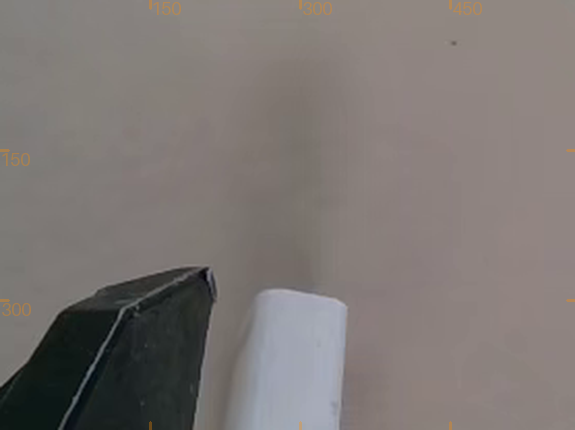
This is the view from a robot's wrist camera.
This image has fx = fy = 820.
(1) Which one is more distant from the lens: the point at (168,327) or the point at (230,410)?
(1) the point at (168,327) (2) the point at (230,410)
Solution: (2) the point at (230,410)
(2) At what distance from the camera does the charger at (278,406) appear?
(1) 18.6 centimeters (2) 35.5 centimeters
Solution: (1) 18.6 centimeters
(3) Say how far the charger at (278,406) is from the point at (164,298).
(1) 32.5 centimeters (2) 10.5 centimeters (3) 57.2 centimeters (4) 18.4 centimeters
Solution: (2) 10.5 centimeters
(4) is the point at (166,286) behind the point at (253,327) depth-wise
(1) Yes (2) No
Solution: (2) No
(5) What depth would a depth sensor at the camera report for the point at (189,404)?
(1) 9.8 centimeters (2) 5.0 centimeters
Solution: (1) 9.8 centimeters
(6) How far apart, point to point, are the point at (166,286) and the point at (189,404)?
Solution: 1.6 centimeters
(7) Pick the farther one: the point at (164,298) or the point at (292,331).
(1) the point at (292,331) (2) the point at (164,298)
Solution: (1) the point at (292,331)
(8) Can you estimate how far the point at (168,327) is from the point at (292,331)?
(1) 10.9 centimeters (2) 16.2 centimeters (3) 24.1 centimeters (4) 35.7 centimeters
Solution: (1) 10.9 centimeters
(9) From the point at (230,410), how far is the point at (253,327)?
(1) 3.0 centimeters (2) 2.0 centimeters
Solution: (2) 2.0 centimeters
